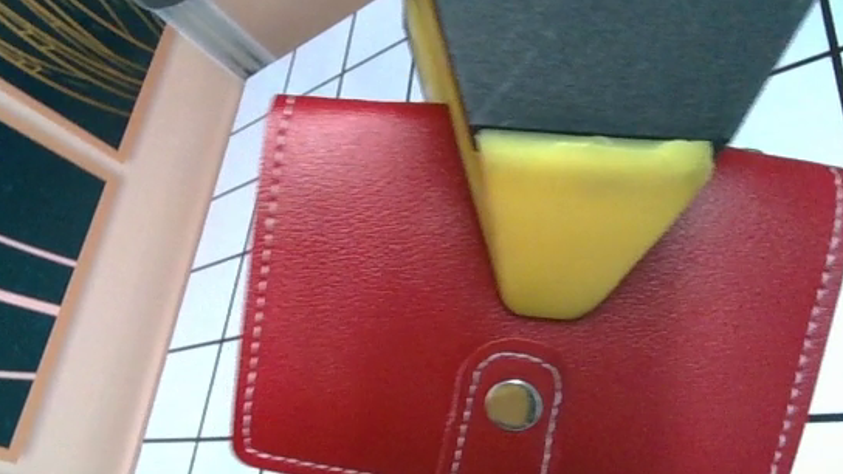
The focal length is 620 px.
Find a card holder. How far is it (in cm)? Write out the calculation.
Location: (368, 327)
Edges: (246, 288), (817, 371)
Size in the image = √((817 - 246)² + (371 - 288)²) = 577 px
Real size ≈ 10.3 cm
Distance = focal length · real size / size in the image = 620 · 10.3 / 577 = 11.1 cm
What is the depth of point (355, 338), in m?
0.116
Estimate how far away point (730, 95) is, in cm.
8.3
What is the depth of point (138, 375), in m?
0.684
